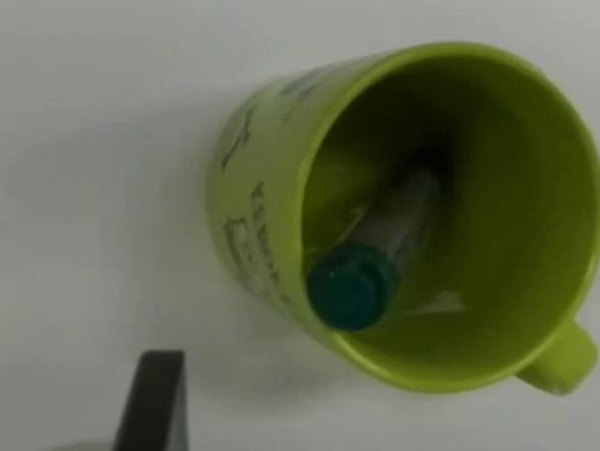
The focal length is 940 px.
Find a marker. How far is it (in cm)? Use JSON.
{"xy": [355, 280], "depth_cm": 19.6}
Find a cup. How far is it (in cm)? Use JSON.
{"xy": [485, 299], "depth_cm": 24.6}
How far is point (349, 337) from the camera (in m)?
0.22
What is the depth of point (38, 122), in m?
0.28
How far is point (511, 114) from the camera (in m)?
0.24
